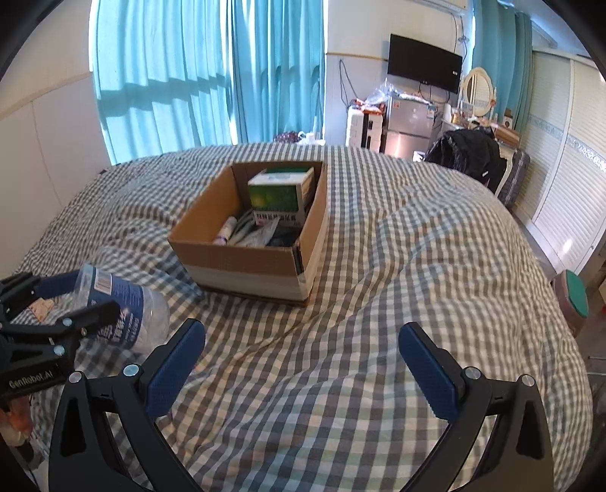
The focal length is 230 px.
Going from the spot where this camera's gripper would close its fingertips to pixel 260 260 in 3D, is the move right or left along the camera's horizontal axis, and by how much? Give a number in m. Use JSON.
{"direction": "left", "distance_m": 0.047}

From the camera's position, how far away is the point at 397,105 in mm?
1483

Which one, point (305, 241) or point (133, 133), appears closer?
point (305, 241)

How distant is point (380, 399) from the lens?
0.523 feet

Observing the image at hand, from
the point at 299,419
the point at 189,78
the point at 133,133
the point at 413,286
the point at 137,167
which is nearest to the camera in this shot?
the point at 299,419

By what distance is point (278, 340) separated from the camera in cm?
27.8

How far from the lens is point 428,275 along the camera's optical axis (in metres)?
0.29

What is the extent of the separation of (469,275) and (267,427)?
0.33m

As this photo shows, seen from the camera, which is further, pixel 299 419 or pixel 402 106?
pixel 402 106

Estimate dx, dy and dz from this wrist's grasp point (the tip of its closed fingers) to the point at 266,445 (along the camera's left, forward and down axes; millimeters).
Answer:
(31, 13, 120)

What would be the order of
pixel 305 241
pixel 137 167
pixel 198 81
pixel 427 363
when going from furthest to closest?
pixel 198 81 > pixel 137 167 > pixel 305 241 > pixel 427 363

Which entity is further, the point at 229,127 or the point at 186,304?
the point at 229,127

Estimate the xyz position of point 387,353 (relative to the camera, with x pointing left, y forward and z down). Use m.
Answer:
(-0.082, 0.203, 0.096)

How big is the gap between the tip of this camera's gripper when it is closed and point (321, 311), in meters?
0.18

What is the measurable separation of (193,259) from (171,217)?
20.6 centimetres

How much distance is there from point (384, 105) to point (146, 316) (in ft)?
6.87

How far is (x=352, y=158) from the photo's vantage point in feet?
1.93

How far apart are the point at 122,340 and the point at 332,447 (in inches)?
7.28

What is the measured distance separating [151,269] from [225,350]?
0.588ft

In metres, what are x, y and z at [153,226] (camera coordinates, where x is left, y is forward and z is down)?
(0.301, 0.400, -0.057)

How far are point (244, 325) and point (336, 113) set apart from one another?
220.8 centimetres

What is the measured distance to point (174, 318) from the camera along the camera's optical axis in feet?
0.92

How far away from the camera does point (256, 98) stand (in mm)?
1924

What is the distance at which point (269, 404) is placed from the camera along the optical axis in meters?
0.19

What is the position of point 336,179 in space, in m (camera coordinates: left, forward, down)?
(-0.078, 0.526, -0.176)

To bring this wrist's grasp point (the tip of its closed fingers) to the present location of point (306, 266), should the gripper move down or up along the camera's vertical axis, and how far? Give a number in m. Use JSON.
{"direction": "up", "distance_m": 0.023}

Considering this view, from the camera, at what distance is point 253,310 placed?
31.1 centimetres
